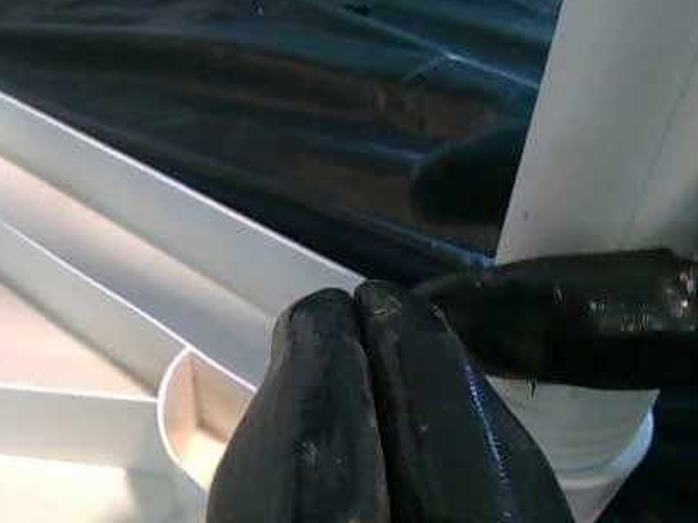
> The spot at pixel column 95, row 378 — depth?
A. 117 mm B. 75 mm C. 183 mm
C
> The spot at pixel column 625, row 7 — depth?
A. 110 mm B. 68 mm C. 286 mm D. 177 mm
A
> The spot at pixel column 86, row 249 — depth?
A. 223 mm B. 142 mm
A
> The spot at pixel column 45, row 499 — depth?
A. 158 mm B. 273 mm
A
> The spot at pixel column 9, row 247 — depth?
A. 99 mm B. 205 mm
B
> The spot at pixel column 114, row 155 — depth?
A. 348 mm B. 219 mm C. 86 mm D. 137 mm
B
